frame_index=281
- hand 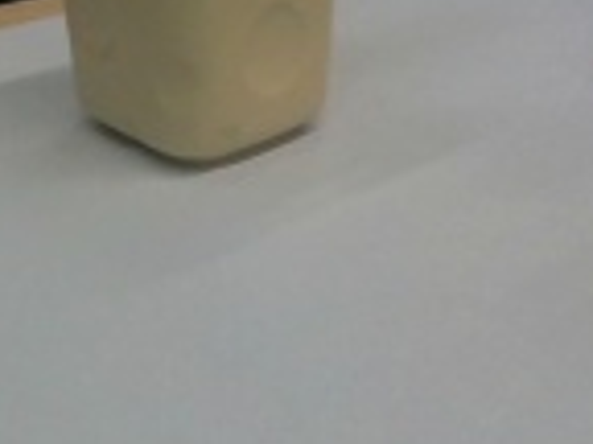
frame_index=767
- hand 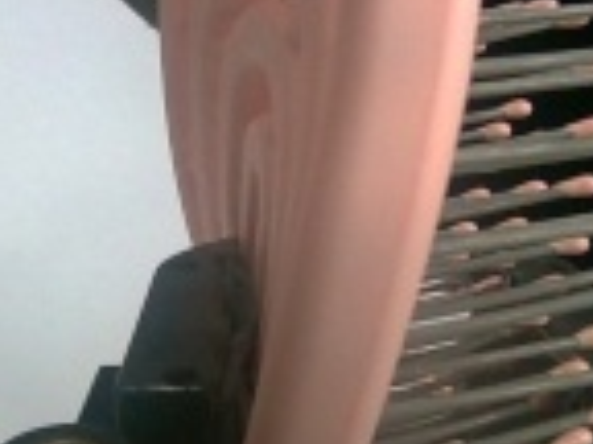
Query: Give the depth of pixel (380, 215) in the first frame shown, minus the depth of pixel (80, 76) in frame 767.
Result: -11.8 cm
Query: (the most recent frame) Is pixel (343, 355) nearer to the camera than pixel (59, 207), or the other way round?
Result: pixel (343, 355)
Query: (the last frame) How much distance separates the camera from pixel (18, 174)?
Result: 36.8 cm
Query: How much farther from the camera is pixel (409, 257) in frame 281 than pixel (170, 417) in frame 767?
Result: 21.4 cm
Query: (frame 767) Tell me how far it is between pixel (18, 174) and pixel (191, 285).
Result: 29.1 cm
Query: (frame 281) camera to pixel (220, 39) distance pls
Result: 31.0 cm
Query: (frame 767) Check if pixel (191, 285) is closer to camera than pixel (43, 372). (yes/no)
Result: yes
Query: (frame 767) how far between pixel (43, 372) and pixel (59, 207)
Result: 8.2 cm
